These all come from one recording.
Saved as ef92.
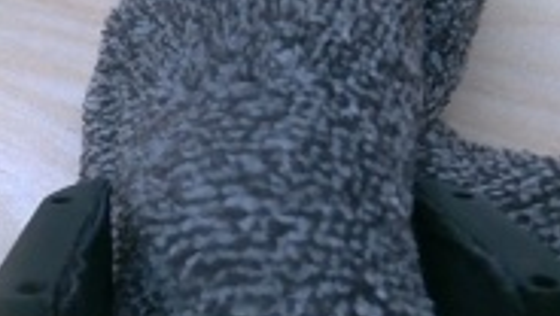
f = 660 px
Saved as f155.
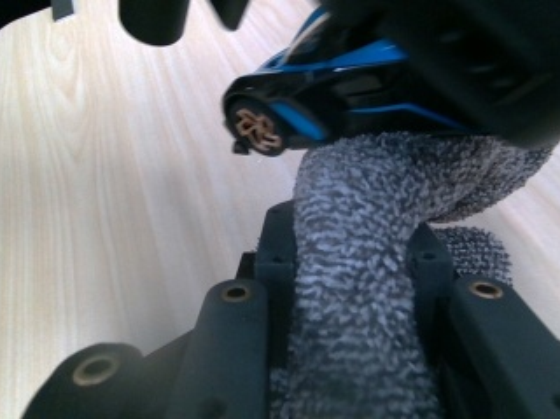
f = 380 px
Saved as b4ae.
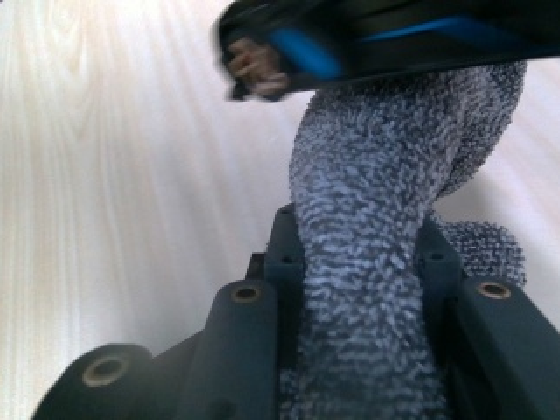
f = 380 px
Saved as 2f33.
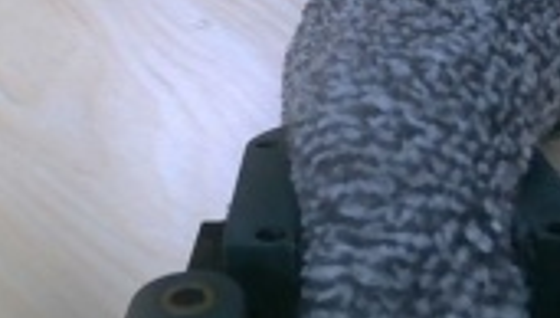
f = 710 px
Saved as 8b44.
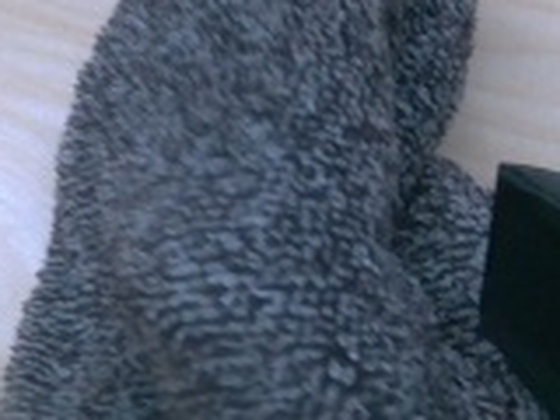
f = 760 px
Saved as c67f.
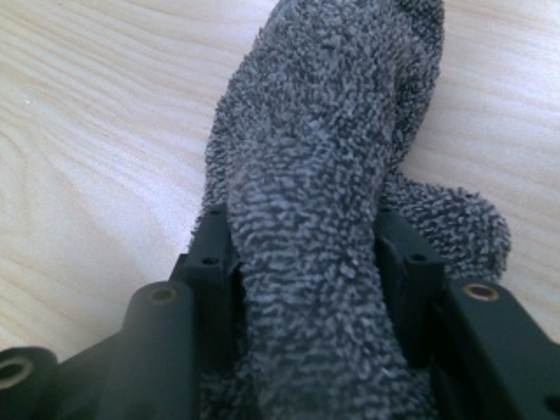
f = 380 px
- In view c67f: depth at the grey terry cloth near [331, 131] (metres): 0.078
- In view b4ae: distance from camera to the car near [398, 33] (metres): 0.072
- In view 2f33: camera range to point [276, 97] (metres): 0.177
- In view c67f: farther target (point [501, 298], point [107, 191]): point [107, 191]
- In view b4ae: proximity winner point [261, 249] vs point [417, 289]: point [417, 289]
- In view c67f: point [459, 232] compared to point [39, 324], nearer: point [459, 232]
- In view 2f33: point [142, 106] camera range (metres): 0.184
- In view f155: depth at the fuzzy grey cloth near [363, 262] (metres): 0.071
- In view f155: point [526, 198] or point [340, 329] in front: point [340, 329]
